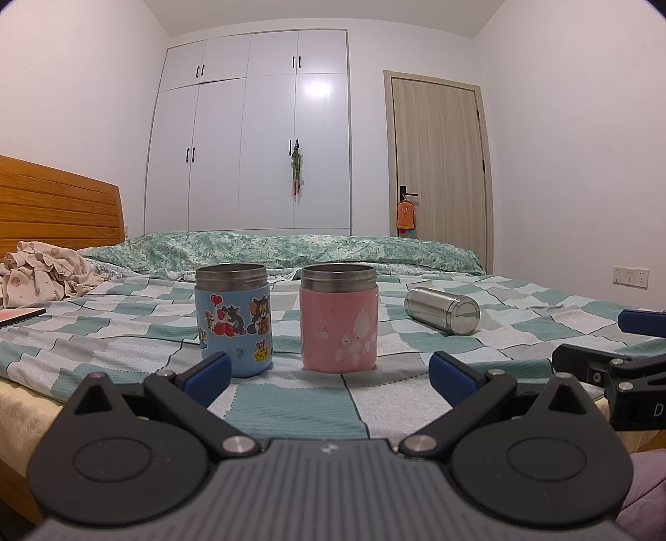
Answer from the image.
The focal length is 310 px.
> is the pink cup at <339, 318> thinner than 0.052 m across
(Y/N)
N.
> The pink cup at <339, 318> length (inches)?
4.5 in.
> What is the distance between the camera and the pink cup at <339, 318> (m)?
0.290 m.
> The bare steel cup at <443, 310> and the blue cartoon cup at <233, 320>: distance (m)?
0.322 m.
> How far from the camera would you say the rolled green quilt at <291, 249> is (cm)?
120.6 cm.
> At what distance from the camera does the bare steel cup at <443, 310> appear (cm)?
46.5 cm.
